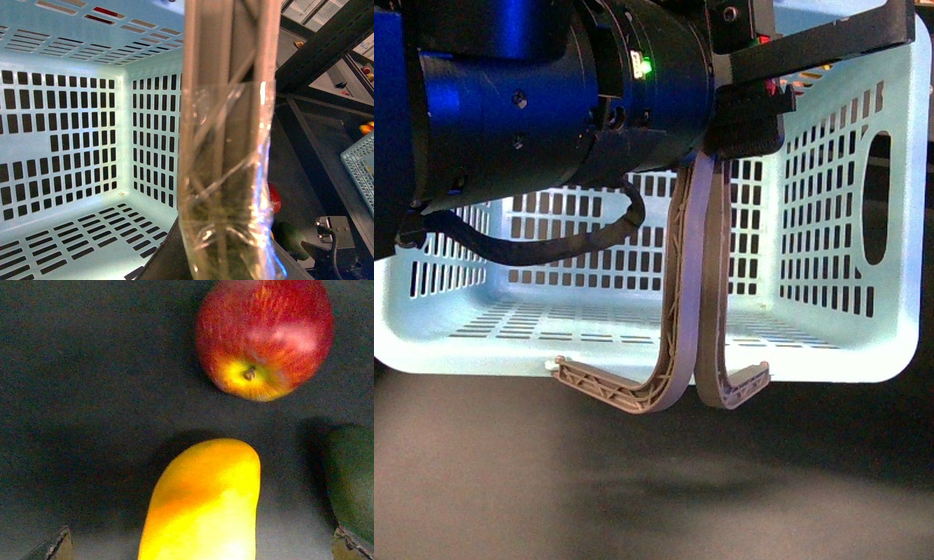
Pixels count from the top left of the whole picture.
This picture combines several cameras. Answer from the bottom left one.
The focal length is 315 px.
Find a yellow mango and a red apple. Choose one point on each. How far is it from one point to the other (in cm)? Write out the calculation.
Yellow mango: pixel (198, 543), depth ≈ 13.8 cm
Red apple: pixel (265, 330), depth ≈ 14.4 cm
Difference in the image plane ≈ 10.1 cm
Depth difference = 14.4 - 13.8 = 0.6 cm
Distance = √(difference in the image plane² + depth difference²) = √(10.1² + 0.6²) = 10.1 cm
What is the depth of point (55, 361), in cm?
19.7
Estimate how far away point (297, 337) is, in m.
0.145
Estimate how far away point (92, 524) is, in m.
0.184
